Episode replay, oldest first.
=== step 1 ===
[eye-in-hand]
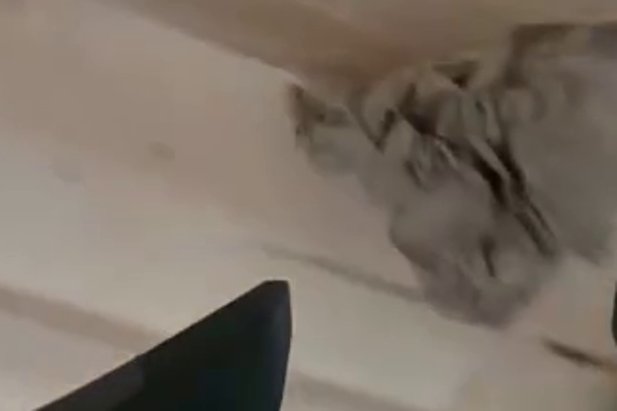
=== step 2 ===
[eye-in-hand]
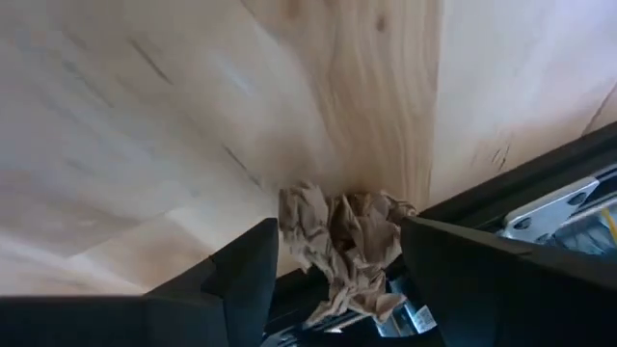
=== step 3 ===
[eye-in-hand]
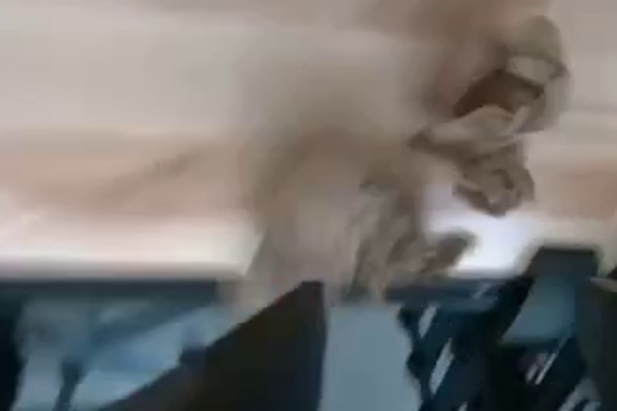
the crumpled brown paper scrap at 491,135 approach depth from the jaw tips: 8.5 cm.
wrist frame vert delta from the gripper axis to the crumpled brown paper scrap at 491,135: Up: 0.7 cm.
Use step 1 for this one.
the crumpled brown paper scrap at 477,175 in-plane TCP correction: Right: 1.0 cm; up: 0.8 cm.
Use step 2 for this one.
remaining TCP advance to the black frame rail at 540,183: 5.4 cm.
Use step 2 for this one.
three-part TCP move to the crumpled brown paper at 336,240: Left: 0.1 cm; down: 0.6 cm; forward: 0.2 cm.
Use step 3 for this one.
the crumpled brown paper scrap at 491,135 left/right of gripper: Right.
